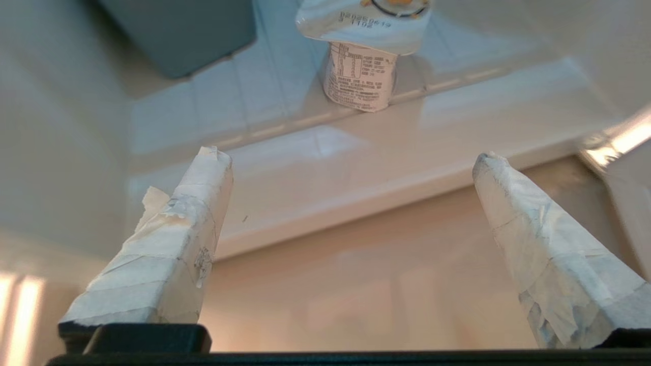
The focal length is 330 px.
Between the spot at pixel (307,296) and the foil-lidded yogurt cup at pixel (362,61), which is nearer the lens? The foil-lidded yogurt cup at pixel (362,61), I think.
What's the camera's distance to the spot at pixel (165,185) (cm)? About 20.8cm from the camera.
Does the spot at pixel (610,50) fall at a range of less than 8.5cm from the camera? Nope.
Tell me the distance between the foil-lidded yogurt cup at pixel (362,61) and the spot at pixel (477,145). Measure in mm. Estimated: 89mm.
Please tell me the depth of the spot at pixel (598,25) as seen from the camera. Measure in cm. Roughly 19.2cm from the viewpoint.
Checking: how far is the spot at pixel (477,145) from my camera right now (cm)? Around 20.6cm.
